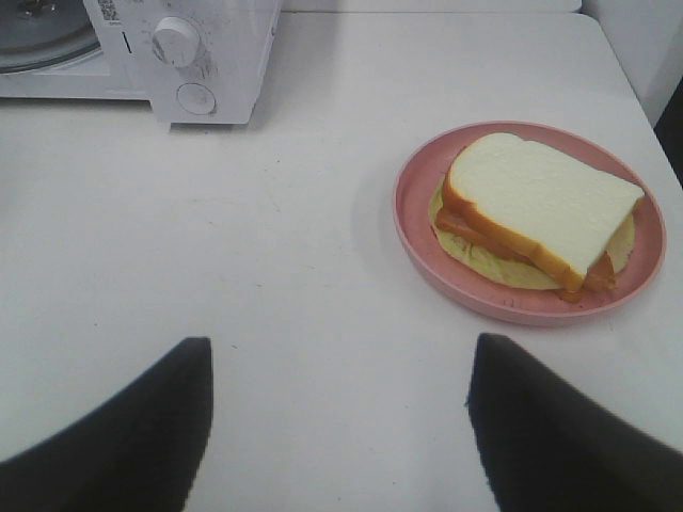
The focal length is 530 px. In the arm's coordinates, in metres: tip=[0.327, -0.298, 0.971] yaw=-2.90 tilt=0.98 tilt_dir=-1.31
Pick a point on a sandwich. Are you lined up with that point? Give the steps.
Sandwich: pixel (540, 208)
Where the gripper would land if lowered straight down: below the image
Error right in the image ~ 0.145 m
Error up in the image ~ 0.197 m
Image right, in the arm's axes = (cos(yaw), sin(yaw)) = (cos(-2.90), sin(-2.90)) = (-0.971, -0.239)
Image up, in the arm's axes = (-sin(yaw), cos(yaw)) = (0.239, -0.971)
Move = error right * image right + error up * image up = 0.145 * (-0.971, -0.239) + 0.197 * (0.239, -0.971) = (-0.094, -0.226) m
Goal = tip + move = (0.327, -0.298) + (-0.094, -0.226) = (0.233, -0.524) m
Length of the move = sqrt((-0.094)**2 + (-0.226)**2) = 0.245 m
Lined up (within 0.02 m)? 0.245 >= 0.02, so no
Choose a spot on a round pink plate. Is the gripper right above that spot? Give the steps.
Round pink plate: pixel (427, 250)
Where the gripper would land if lowered straight down: below the image
Error right in the image ~ 0.068 m
Error up in the image ~ 0.191 m
Image right, in the arm's axes = (cos(yaw), sin(yaw)) = (cos(-2.90), sin(-2.90)) = (-0.971, -0.239)
Image up, in the arm's axes = (-sin(yaw), cos(yaw)) = (0.239, -0.971)
Move = error right * image right + error up * image up = 0.068 * (-0.971, -0.239) + 0.191 * (0.239, -0.971) = (-0.020, -0.202) m
Goal = tip + move = (0.327, -0.298) + (-0.020, -0.202) = (0.307, -0.500) m
Length of the move = sqrt((-0.020)**2 + (-0.202)**2) = 0.203 m
Lined up (within 0.02 m)? 0.203 >= 0.02, so no
